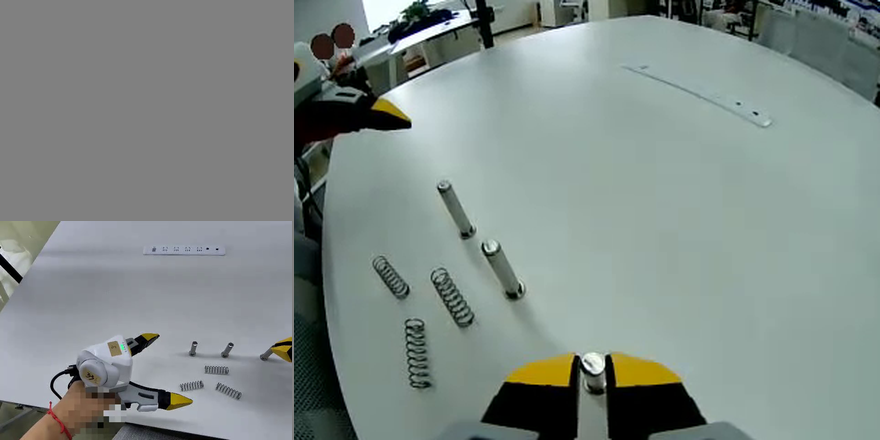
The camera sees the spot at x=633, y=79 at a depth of forty-six centimetres.
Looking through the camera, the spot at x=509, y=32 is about four hundred nine centimetres away.
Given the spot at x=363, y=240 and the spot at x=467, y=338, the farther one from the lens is the spot at x=363, y=240.
